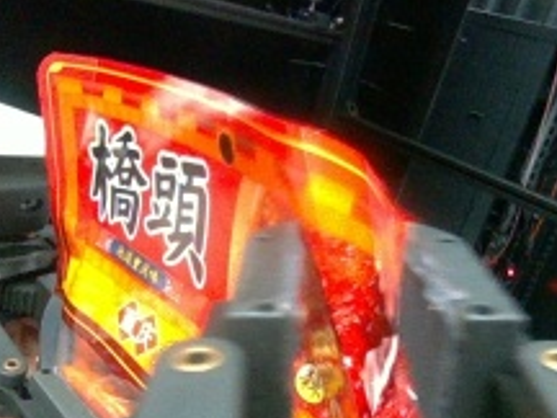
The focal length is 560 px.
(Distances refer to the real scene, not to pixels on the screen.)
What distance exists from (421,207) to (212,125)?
161.5cm

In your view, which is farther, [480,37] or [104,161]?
[480,37]

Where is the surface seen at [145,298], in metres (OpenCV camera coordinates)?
(-0.039, 0.027, 0.167)

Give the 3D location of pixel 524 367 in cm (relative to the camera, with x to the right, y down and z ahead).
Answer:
(3.1, 2.0, 6.8)

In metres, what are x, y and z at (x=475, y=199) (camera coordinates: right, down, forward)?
(0.574, -0.025, 1.619)

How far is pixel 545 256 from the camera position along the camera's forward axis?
82.14 inches

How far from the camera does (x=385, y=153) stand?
1608 millimetres

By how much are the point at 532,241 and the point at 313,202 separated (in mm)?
2218

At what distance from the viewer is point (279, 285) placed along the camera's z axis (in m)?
0.08

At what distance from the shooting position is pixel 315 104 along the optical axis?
1674 mm

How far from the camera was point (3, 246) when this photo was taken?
0.24 metres

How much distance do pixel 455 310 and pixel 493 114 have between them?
1.69m

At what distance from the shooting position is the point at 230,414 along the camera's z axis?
0.06 meters

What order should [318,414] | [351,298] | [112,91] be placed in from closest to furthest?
[351,298], [318,414], [112,91]

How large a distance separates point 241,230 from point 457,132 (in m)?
1.69

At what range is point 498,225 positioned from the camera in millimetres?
2042

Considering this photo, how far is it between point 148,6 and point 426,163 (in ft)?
2.51

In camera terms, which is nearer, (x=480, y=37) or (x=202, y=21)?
(x=202, y=21)

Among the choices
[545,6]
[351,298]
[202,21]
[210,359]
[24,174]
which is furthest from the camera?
[545,6]

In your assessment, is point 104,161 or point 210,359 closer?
point 210,359

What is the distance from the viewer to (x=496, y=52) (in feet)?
5.31

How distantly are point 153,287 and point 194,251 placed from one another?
0.02 m

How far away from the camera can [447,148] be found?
5.724 feet
